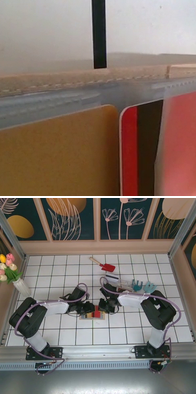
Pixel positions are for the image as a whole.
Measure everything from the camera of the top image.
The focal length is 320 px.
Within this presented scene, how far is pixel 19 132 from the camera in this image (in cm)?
7.0

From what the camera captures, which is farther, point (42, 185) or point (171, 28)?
point (171, 28)

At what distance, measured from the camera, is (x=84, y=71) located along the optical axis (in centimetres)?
8.4

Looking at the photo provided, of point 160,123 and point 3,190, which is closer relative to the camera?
point 3,190

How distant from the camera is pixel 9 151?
69 mm

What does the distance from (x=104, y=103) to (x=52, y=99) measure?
0.56 inches

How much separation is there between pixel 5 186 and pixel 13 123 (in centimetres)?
1.4

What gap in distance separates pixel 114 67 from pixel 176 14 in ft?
0.088

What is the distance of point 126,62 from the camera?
0.297 feet

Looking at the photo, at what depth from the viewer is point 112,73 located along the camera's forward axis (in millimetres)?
88

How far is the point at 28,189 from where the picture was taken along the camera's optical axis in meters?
0.073

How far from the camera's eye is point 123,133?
86 millimetres

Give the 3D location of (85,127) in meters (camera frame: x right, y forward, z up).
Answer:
(-0.003, 0.080, -0.007)

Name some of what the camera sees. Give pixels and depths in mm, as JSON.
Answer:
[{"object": "tan card", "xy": [41, 167], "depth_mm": 74}]

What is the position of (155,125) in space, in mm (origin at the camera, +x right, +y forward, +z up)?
(17, 94, -8)

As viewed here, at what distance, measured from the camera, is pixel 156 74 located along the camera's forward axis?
0.097 metres
